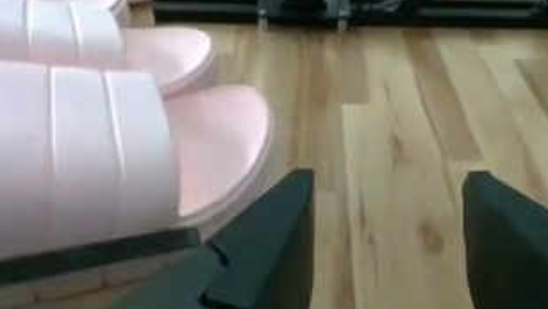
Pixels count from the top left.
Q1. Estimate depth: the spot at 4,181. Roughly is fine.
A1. 21 cm

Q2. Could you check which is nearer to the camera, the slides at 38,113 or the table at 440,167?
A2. The slides

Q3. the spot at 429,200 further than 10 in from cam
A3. Yes

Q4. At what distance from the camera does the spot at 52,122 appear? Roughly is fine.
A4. 23 cm

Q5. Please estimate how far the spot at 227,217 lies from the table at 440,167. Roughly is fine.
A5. 34 cm

